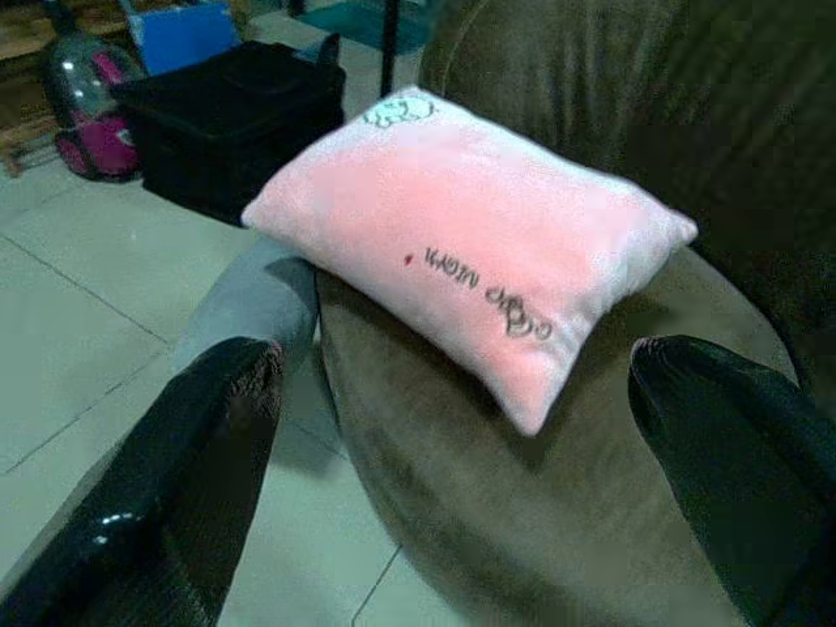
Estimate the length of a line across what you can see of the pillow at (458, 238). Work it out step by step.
Physical size ≈ 23.0 cm
Endpoints: (399, 317), (531, 141)
Size in the image = √((531 - 399)² + (317 - 141)²) = 220 px
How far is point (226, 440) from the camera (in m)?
0.074
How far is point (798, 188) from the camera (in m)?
0.624
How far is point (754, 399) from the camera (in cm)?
7.1
